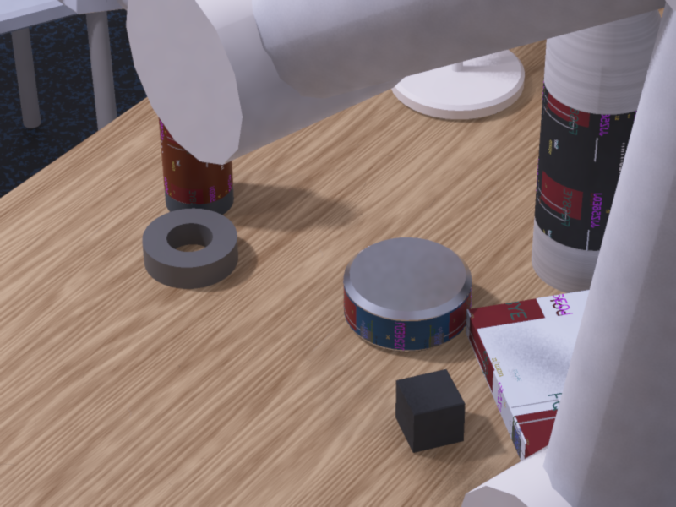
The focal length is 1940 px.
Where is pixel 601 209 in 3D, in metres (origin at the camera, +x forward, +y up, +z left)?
(1.272, 0.029, -0.172)

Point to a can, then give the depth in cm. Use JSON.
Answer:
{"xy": [406, 294], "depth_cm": 126.8}

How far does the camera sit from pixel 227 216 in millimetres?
1391

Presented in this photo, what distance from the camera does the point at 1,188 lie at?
2.999 metres

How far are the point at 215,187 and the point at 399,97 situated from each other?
0.196 meters

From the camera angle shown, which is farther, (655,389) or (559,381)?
(559,381)

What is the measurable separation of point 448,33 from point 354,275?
520mm

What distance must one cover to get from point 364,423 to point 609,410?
17.06 inches

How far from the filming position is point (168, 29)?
2.933 feet

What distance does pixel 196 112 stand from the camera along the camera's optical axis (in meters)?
0.905

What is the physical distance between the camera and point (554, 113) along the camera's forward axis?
1246 mm

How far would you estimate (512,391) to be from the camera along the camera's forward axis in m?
1.214

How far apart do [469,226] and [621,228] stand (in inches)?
24.84

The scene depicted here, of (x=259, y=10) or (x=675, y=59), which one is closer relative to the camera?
(x=675, y=59)

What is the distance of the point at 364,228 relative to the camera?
4.525 feet

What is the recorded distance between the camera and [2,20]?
2.523m

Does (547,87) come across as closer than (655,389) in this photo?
No

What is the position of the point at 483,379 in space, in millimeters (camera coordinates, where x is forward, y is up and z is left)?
(1255, -82, -94)
